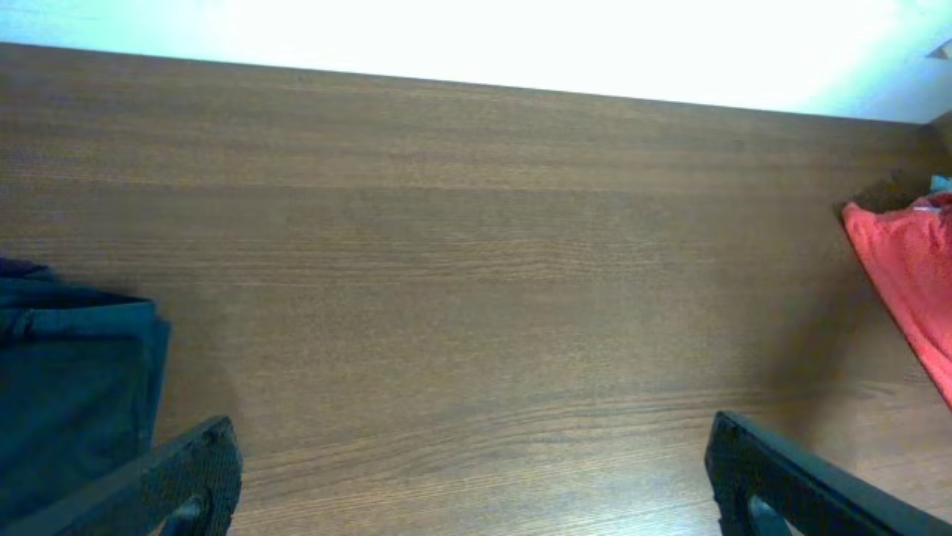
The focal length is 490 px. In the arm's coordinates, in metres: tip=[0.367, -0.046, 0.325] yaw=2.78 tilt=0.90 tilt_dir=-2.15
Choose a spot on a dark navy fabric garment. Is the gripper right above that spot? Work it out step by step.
Dark navy fabric garment: at (84, 335)
Going straight down, the gripper lands at: (365, 471)
Offset right in the image ≈ -0.200 m
Offset up in the image ≈ 0.082 m
Image right, in the arm's axes = (cos(yaw), sin(yaw)) = (cos(2.78), sin(2.78)) = (-0.935, 0.354)
Image up, in the arm's axes = (-sin(yaw), cos(yaw)) = (-0.354, -0.935)
Move = offset right × image right + offset up × image up = -0.200 × (-0.935, 0.354) + 0.082 × (-0.354, -0.935) = (0.158, -0.147) m
Goal = tip + move = (0.367, -0.046) + (0.158, -0.147) = (0.525, -0.193) m
Distance to move = √(0.158² + (-0.147)²) = 0.216 m
Lined up (within 0.02 m)? 0.216 ≥ 0.02, so no
